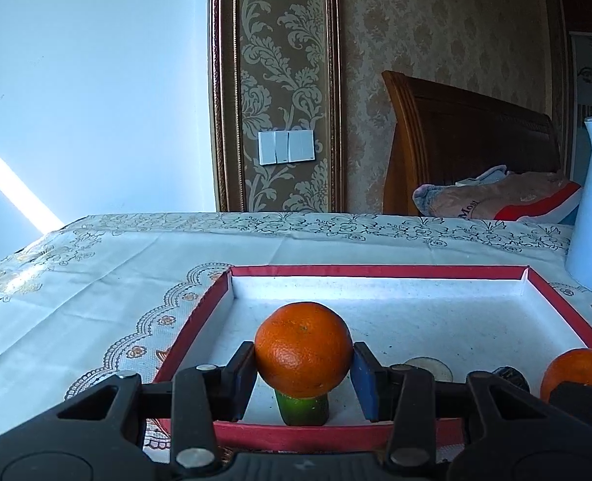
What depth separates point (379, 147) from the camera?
1.252 m

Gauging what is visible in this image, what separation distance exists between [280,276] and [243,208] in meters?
0.643

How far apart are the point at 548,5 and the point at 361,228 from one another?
293.0 cm

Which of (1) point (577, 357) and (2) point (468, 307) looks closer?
(1) point (577, 357)

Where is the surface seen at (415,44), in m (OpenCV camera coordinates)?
(0.463, -0.782, 1.245)

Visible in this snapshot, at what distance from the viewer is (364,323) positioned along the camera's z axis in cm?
31.2

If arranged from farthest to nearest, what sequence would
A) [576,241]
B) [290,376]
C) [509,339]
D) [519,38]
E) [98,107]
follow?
[519,38] > [98,107] > [576,241] > [509,339] > [290,376]

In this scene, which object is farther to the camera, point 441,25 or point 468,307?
point 441,25

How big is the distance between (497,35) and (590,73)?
187.2cm

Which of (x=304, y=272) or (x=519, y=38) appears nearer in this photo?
(x=304, y=272)

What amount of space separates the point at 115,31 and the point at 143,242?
0.595 m

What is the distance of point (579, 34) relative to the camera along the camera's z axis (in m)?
2.273

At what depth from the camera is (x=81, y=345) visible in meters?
0.283

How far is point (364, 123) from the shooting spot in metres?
1.193

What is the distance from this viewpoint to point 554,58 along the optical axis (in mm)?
2039

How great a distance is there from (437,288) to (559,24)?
324.9cm

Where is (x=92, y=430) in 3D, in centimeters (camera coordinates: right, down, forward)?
(-4.3, 3.9, 6.0)

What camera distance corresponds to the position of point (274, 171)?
99.7cm

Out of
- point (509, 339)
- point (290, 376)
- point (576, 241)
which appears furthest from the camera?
point (576, 241)

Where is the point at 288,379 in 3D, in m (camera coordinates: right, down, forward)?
(-0.003, 0.053, 0.132)

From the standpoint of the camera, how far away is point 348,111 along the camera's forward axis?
114.4 centimetres

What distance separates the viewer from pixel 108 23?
70.5 cm

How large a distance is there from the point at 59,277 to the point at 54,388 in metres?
0.245
